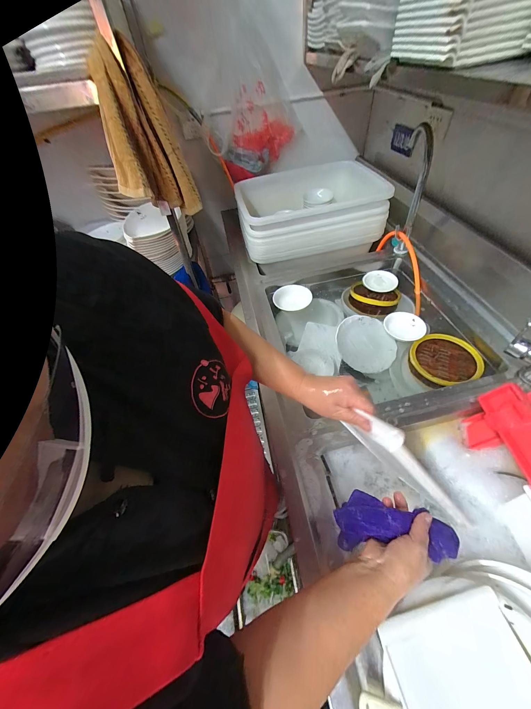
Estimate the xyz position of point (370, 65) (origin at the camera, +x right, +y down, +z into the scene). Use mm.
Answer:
(238, -653, 570)

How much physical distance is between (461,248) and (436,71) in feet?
1.627

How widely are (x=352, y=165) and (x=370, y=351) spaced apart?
0.804 metres

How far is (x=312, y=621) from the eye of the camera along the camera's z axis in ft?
0.890

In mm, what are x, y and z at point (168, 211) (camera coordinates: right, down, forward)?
(-289, -423, 747)

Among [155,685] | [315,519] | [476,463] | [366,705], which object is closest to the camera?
[155,685]

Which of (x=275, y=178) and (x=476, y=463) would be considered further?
(x=275, y=178)

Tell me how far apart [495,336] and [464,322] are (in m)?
0.078

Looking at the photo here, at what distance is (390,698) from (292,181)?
1.381 meters

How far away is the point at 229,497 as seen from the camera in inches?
10.47

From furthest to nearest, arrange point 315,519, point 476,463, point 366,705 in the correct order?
point 476,463, point 315,519, point 366,705

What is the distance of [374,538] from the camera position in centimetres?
36.7

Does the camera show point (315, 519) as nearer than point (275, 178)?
Yes

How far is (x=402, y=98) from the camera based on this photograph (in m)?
0.885

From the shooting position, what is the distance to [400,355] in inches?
28.48

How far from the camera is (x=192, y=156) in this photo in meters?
1.091

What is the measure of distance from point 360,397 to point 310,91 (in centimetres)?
125.8

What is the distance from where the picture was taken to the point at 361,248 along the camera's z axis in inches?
38.15

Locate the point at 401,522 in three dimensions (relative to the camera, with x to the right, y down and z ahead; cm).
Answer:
(19.4, 23.9, 36.0)

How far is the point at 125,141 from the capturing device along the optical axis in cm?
58.4

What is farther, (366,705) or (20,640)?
(366,705)

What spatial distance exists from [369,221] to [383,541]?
36.70 inches

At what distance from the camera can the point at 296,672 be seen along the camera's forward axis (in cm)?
24.0
